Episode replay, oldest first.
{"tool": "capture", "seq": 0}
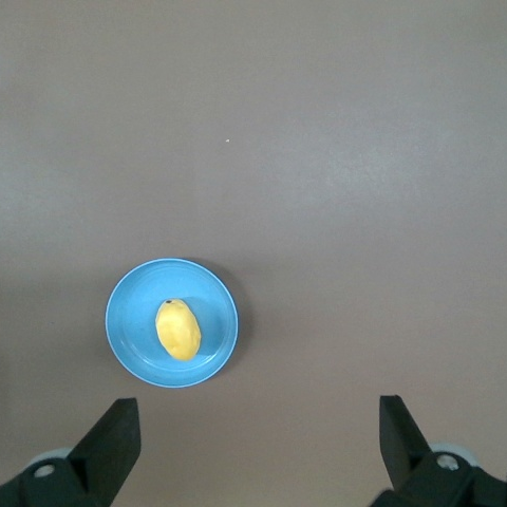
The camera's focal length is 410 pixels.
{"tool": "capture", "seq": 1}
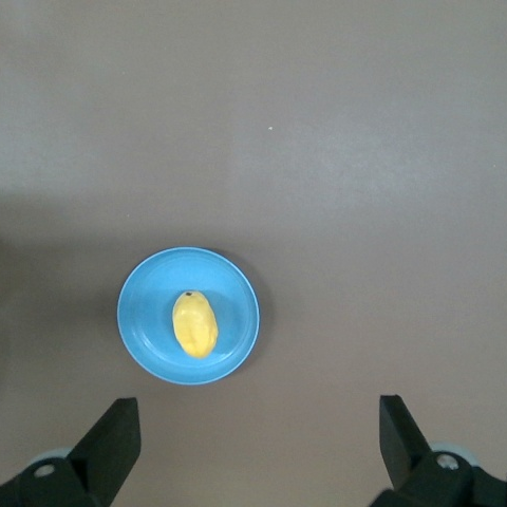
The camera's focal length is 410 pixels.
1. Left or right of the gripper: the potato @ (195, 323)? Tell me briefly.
That's left.
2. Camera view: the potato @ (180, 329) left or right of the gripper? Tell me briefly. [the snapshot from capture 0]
Left!
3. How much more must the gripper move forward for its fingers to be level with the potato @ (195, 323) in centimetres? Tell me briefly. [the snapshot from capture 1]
Around 36.2 cm forward.
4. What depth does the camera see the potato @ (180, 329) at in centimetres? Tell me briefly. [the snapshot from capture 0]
That's 57.0 cm.
